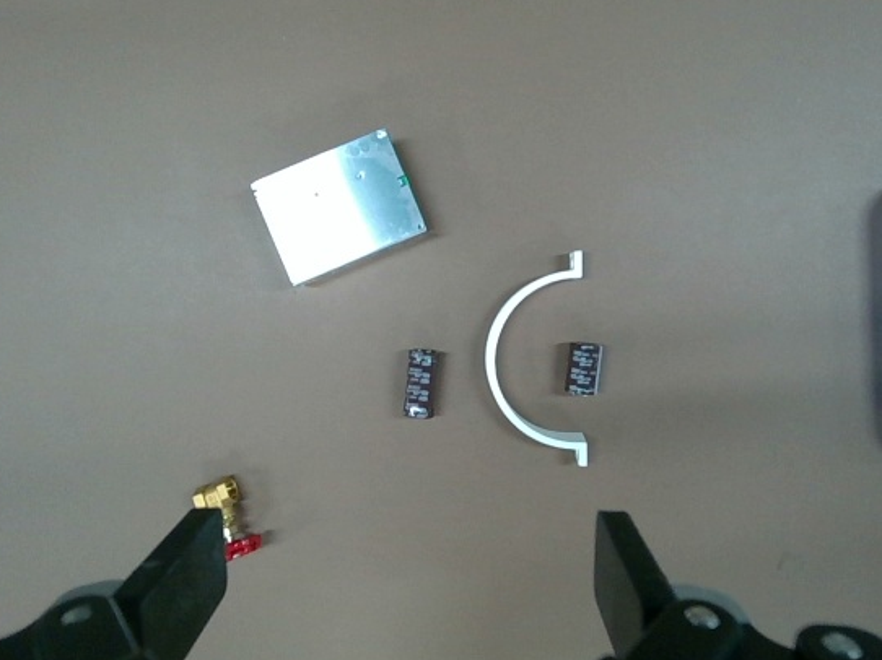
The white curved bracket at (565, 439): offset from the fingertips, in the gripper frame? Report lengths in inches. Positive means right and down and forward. [+4.6, +3.9, +16.5]
